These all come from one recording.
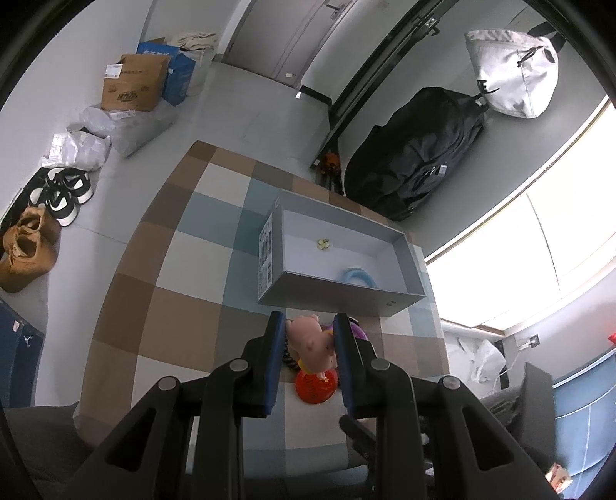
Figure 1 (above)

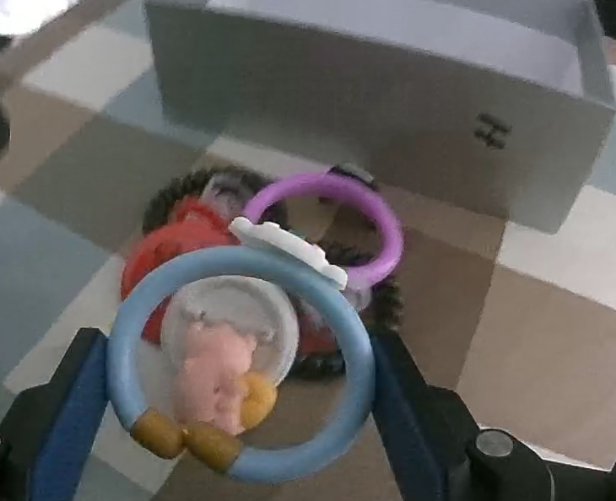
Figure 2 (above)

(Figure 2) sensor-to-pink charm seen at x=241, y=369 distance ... 14.1 cm.
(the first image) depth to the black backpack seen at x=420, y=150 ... 45.2 cm.
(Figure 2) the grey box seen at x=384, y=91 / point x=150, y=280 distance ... 10.6 cm.
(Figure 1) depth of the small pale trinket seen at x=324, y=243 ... 29.7 cm.
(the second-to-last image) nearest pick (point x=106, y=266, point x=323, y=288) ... Point x=323, y=288.
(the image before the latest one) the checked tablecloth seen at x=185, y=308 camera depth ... 18.0 cm.
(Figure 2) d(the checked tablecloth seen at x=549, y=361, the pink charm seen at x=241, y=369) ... 10.3 cm.
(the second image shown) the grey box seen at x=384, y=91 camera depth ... 17.4 cm.
